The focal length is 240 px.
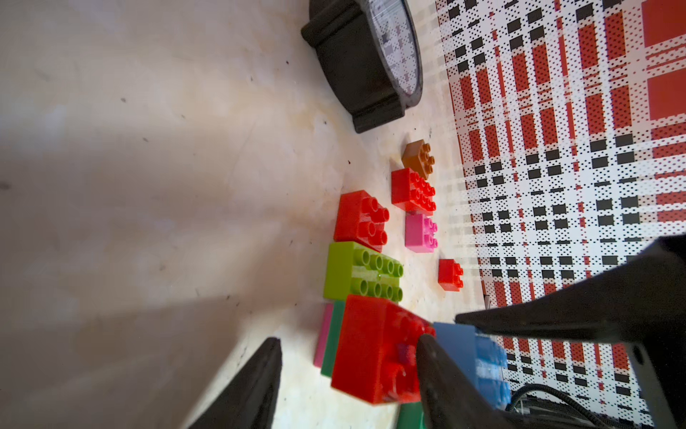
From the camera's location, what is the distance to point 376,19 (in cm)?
18.2

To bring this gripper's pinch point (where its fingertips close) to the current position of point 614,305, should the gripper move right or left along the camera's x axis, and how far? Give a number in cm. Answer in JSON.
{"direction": "right", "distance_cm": 9.8}

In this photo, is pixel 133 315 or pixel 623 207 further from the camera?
pixel 623 207

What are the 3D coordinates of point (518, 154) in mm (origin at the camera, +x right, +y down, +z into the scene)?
(385, -121, 538)

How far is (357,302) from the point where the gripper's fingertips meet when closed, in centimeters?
1.7

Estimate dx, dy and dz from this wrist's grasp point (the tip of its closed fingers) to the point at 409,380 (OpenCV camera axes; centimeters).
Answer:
(2.4, 1.0, -0.3)

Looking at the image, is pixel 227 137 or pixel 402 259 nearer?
pixel 227 137

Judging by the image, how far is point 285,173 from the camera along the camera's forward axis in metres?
0.13

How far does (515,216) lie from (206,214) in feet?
2.16

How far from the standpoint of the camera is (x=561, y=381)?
23.46 inches

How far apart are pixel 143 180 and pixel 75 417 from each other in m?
0.06

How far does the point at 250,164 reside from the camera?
0.12 meters

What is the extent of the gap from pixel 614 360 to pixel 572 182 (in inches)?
15.10

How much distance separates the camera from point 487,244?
2.022 feet

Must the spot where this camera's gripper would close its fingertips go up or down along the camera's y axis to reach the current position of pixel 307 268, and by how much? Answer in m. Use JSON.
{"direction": "up", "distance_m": 0.021}

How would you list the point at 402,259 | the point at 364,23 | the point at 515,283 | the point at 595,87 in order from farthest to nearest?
the point at 515,283, the point at 595,87, the point at 402,259, the point at 364,23

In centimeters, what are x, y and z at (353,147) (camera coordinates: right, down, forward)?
(0.5, -4.7, 18.8)

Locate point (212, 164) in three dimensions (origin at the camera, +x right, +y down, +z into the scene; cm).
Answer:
(-5.6, -1.9, 10.0)

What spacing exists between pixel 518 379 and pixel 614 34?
75.0 cm

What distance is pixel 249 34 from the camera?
0.12 metres

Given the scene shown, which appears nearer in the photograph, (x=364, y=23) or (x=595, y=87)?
(x=364, y=23)

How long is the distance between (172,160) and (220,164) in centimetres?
1.8

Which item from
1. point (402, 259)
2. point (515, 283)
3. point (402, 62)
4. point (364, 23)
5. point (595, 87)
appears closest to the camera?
point (364, 23)

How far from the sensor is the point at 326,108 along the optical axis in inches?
6.60

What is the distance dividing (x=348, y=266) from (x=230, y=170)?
78 mm

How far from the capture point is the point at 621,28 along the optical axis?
0.42m

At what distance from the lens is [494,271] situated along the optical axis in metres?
0.62
